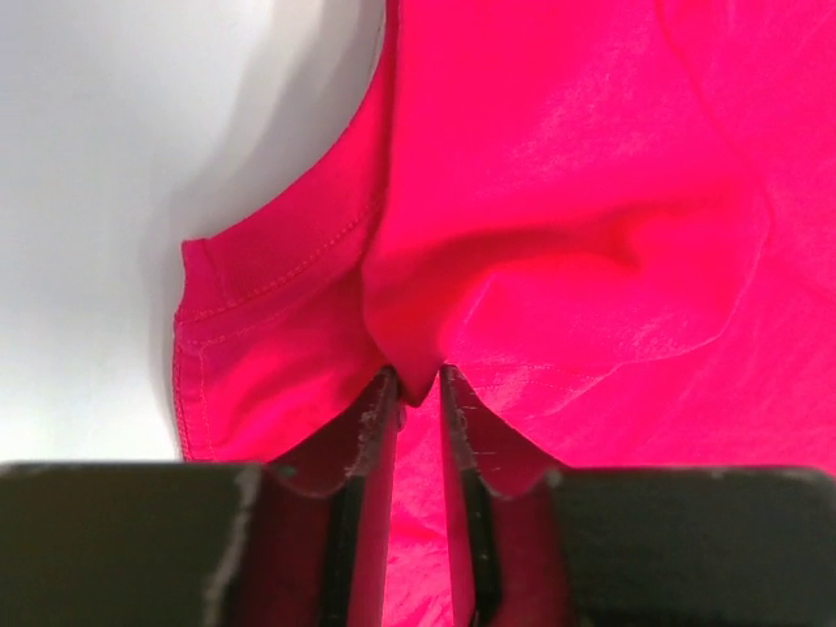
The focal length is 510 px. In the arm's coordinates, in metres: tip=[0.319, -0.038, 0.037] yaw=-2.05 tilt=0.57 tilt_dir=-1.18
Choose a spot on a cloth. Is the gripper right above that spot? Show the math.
Cloth: pixel (570, 201)
Where the gripper would land: (410, 362)
Offset right in the picture ≈ 0.066 m
Offset up in the picture ≈ 0.038 m
Picture right, in the arm's axes = (cos(yaw), sin(yaw)) = (cos(-2.05), sin(-2.05)) = (-0.461, -0.887)
Picture up, in the arm's axes = (-sin(yaw), cos(yaw)) = (0.887, -0.461)
Move = offset right * picture right + offset up * picture up = 0.066 * (-0.461, -0.887) + 0.038 * (0.887, -0.461) = (0.003, -0.076) m
New position = tip + move = (0.319, -0.038) + (0.003, -0.076) = (0.322, -0.114) m
Length of the move = sqrt(0.003^2 + (-0.076)^2) = 0.076 m
Lined up (within 0.02 m)? 0.076 >= 0.02, so no
